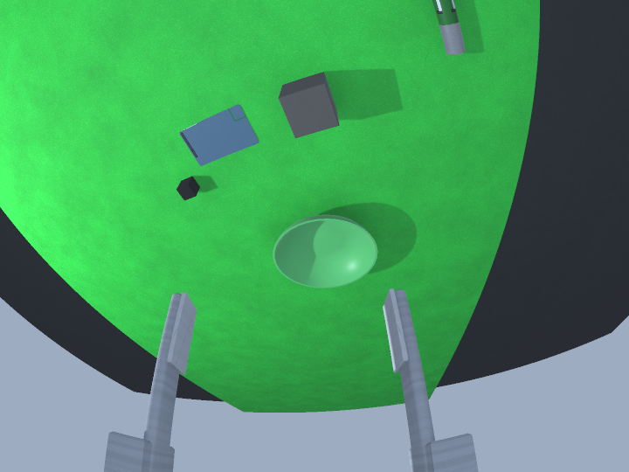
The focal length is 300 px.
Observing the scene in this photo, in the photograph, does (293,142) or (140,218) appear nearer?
(293,142)

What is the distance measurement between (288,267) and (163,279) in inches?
10.49

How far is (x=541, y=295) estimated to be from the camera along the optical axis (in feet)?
7.019

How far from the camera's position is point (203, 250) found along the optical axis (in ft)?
1.562

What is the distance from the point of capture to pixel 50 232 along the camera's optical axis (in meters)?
0.445

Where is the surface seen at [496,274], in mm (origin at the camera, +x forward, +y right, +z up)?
(1889, 1301, -278)

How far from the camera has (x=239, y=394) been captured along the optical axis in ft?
3.638

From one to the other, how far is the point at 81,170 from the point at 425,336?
31.86 inches

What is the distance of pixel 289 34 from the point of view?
0.831 ft

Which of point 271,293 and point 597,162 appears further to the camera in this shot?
point 597,162

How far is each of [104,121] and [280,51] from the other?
0.794ft

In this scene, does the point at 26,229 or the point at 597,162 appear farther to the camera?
the point at 597,162

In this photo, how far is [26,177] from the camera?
35.0 centimetres

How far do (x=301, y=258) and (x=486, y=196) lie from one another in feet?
0.978

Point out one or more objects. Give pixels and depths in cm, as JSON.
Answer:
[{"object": "battery", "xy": [449, 26], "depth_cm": 22.3}, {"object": "bowl", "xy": [325, 252], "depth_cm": 47.3}, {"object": "card", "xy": [219, 135], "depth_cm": 33.3}, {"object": "cube", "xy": [308, 105], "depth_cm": 26.5}]

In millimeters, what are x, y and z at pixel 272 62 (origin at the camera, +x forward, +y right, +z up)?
(274, -43, 178)

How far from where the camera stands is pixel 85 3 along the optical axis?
0.194 m

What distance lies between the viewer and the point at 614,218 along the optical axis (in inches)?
58.45
